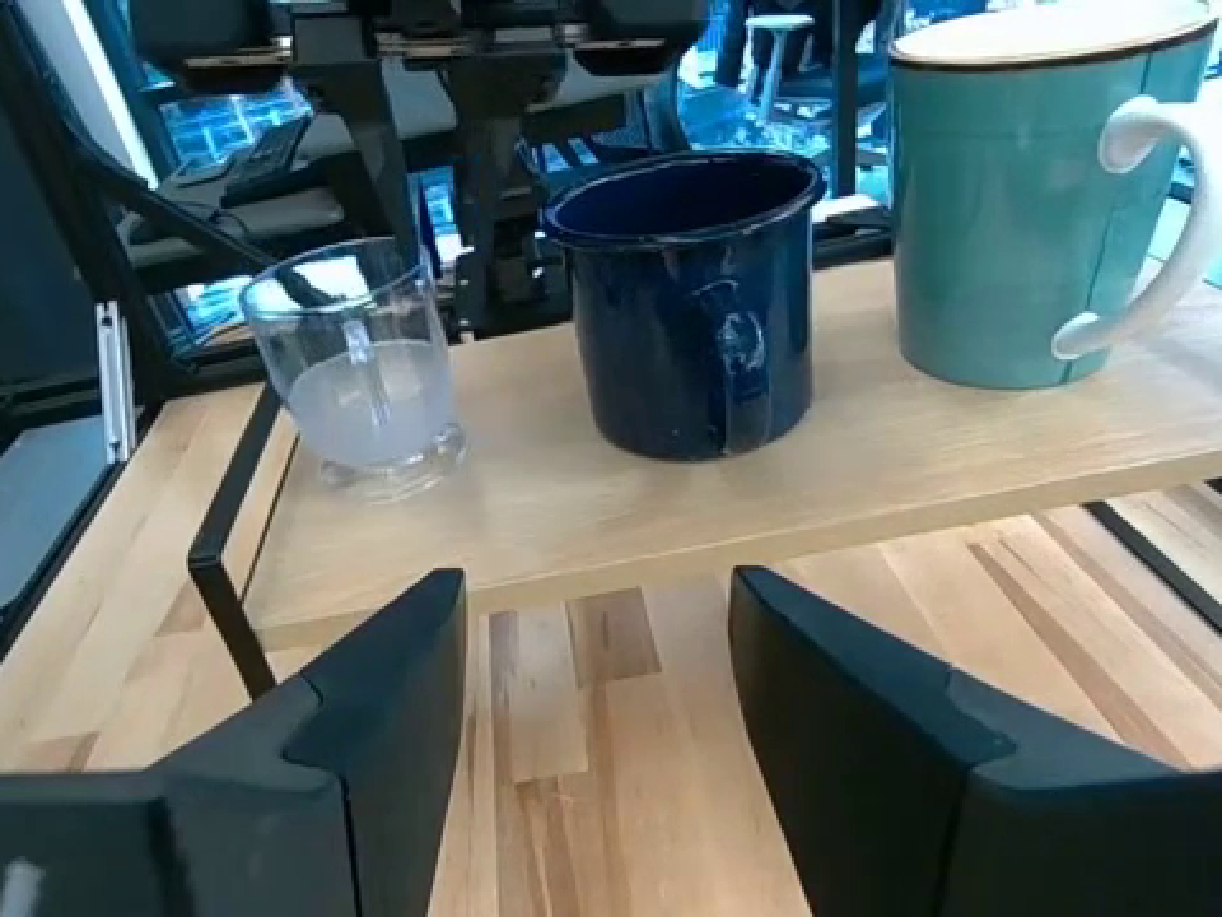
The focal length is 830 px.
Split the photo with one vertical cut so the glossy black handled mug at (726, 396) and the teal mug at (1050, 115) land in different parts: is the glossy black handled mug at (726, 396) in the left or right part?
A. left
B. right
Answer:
A
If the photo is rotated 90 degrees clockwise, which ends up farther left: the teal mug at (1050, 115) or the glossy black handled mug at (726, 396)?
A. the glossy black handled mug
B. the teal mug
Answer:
A
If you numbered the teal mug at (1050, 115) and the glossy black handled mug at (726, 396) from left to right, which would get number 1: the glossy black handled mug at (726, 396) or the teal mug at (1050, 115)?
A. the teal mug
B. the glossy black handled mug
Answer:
B
